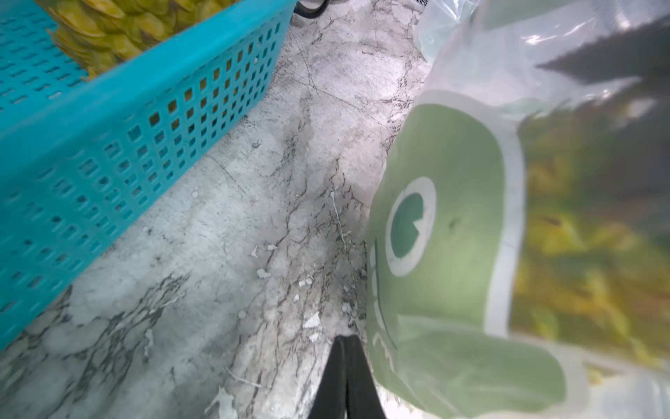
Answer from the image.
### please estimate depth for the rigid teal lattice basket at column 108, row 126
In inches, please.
Approximately 2.9 inches.

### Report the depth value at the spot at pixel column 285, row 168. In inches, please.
Roughly 7.8 inches from the viewpoint.

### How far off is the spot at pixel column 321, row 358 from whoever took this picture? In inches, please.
Around 6.0 inches.

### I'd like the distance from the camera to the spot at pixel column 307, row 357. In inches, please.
I'd estimate 5.9 inches.

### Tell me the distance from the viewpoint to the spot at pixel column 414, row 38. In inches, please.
It's roughly 14.4 inches from the lens.

